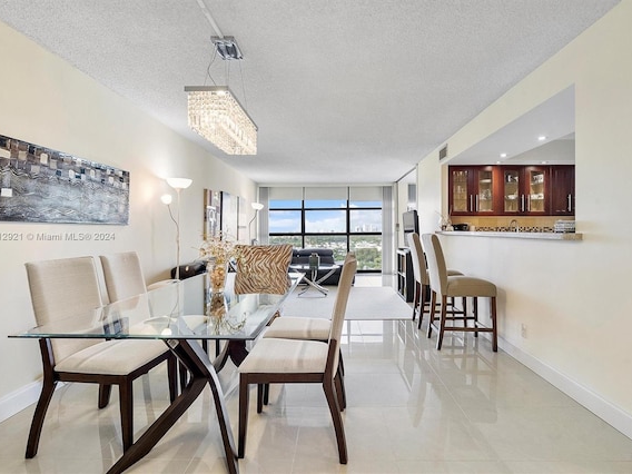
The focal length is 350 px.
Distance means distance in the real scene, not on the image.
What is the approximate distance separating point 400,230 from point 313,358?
7.61 meters

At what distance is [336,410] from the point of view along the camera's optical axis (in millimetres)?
1799

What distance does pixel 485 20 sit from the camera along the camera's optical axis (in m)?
2.12

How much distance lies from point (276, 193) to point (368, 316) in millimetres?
5603

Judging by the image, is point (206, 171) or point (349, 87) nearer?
point (349, 87)

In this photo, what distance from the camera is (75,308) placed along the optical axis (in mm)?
2136

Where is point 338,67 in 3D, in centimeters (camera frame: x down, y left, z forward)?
(-133, -18, 277)

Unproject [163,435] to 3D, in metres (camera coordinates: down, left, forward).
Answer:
(1.03, 0.79, 1.87)

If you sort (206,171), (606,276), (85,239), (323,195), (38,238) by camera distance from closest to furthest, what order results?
(606,276)
(38,238)
(85,239)
(206,171)
(323,195)

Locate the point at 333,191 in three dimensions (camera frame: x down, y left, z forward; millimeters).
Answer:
(-1221, -480, 9583)

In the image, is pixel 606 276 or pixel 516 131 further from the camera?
pixel 516 131

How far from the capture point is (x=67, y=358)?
1933mm

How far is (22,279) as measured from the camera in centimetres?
243

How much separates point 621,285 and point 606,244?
26cm

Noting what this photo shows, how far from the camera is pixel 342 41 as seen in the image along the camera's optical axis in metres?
2.40

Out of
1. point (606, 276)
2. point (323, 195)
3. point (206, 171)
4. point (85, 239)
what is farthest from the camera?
point (323, 195)

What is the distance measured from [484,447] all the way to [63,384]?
9.66ft

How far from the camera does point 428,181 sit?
18.9 feet

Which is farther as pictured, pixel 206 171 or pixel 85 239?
pixel 206 171

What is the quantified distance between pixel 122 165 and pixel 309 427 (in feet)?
9.69

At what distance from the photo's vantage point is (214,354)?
3457 mm

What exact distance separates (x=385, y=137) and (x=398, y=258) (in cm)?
282

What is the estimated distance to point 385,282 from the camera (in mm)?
8080
